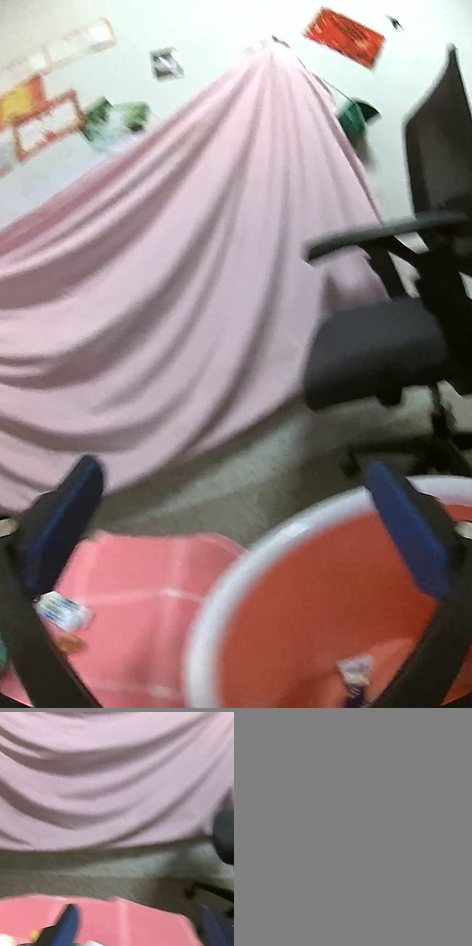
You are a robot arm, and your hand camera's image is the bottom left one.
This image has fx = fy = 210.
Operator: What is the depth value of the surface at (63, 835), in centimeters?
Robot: It's 99.0cm away.
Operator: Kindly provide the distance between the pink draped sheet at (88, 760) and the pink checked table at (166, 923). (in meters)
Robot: Estimated: 0.757m.
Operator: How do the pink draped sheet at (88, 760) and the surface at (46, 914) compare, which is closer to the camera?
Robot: Should be the surface at (46, 914).
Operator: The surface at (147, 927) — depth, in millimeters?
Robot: About 287mm from the camera.
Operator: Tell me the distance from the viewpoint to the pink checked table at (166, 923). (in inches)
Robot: It's about 11.7in away.
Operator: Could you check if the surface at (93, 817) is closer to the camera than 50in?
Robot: Yes.
